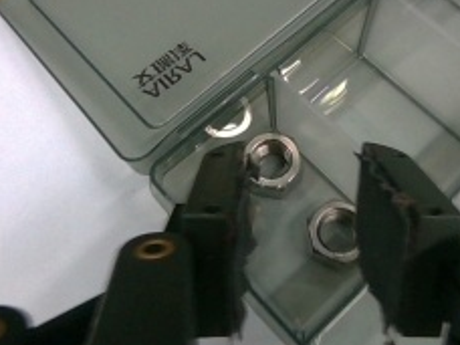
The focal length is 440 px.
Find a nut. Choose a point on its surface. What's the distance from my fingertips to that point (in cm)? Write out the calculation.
Where the fingertips would meet: pixel (299, 194), depth ≈ 11.4 cm
Nut: pixel (273, 156), depth ≈ 16.6 cm
Ahead = object depth - fingertip depth = 16.6 - 11.4 = 5.2 cm
Right of the fingertips ≈ -0.5 cm
Down from the fingertips ≈ -1.1 cm
Straight-line distance = √(ahead² + right² + down²) = √(5.2² + (-0.5)² + (-1.1)²) = 5.3 cm
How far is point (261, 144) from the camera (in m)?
0.163
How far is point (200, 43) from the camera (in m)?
0.174
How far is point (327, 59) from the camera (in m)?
0.180
